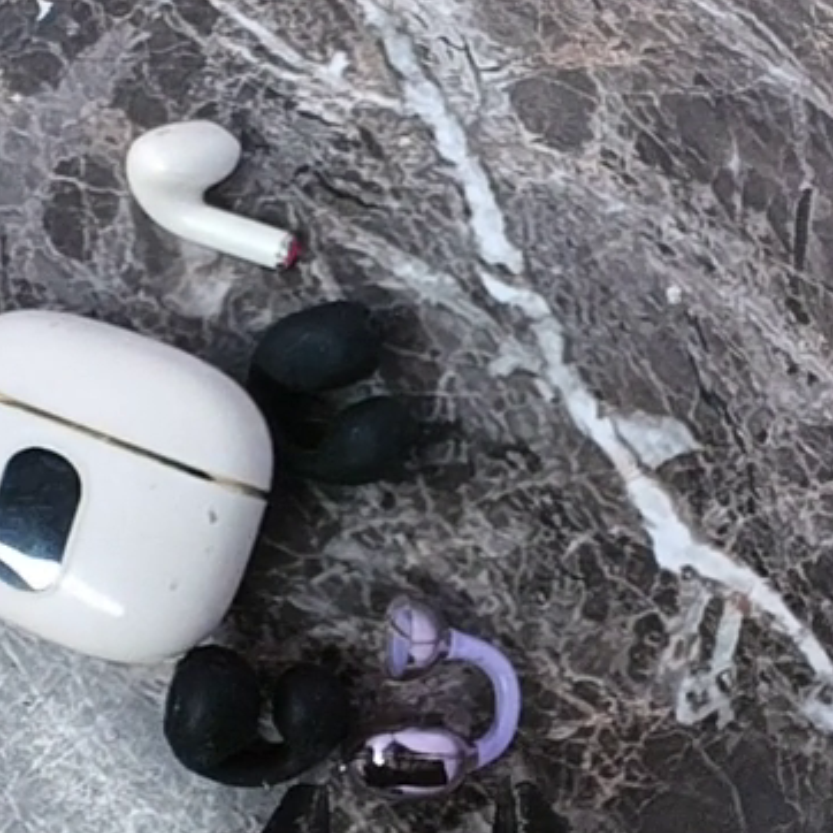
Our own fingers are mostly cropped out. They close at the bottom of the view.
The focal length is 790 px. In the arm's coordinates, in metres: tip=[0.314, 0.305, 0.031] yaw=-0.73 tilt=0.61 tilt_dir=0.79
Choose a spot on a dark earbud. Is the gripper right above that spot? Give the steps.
Dark earbud: at (212, 705)
Going straight down, the gripper lands at: (409, 795)
Gap right in the image ≈ -0.027 m
Gap up in the image ≈ 0.014 m
Image right, in the arm's axes = (cos(yaw), sin(yaw)) = (cos(-0.73), sin(-0.73)) = (0.745, -0.667)
Image up, in the arm's axes = (-sin(yaw), cos(yaw)) = (0.667, 0.745)
Move = gap right × image right + gap up × image up = -0.027 × (0.745, -0.667) + 0.014 × (0.667, 0.745) = (-0.011, 0.028) m
Goal = tip + move = (0.314, 0.305) + (-0.011, 0.028) = (0.303, 0.333) m
Distance to move = √((-0.011)² + 0.028²) = 0.030 m
Lined up (within 0.02 m)? 0.030 ≥ 0.02, so no
